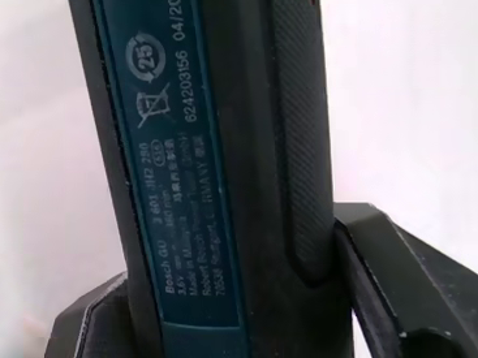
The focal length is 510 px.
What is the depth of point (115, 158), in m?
0.068
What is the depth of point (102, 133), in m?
0.068
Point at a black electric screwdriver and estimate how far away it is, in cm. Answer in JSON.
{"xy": [197, 12], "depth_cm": 5.9}
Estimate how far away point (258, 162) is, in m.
0.064
